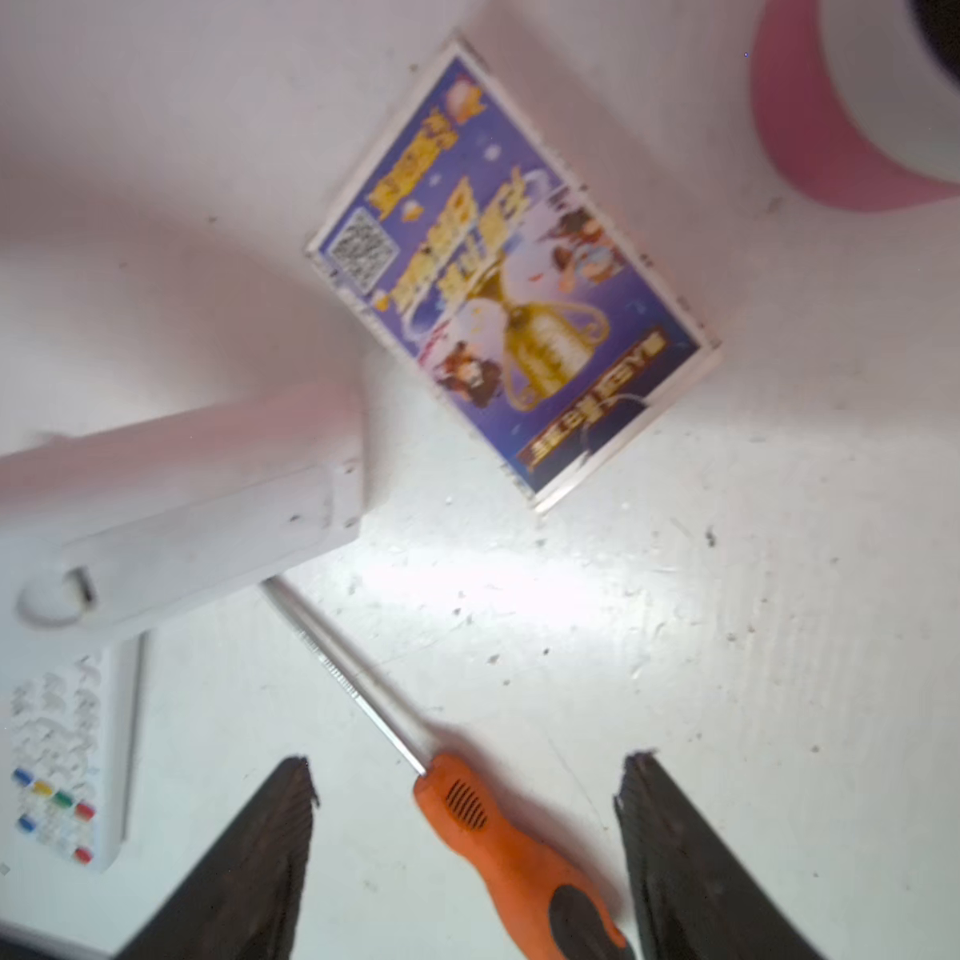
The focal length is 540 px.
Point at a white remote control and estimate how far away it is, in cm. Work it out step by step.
Position in the image: (73, 708)
Endpoints: (12, 742), (130, 754)
Size in the image = √((130 − 12)² + (754 − 742)²) = 119 px
Actual size ≈ 4.8 cm
Depth = focal length × actual size ÷ size in the image = 540 × 4.8 ÷ 119 = 21.8 cm
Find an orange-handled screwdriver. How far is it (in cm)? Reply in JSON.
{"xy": [547, 902], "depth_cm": 18.2}
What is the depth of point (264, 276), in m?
0.160
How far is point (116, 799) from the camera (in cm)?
23.8
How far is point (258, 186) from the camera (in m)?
0.153
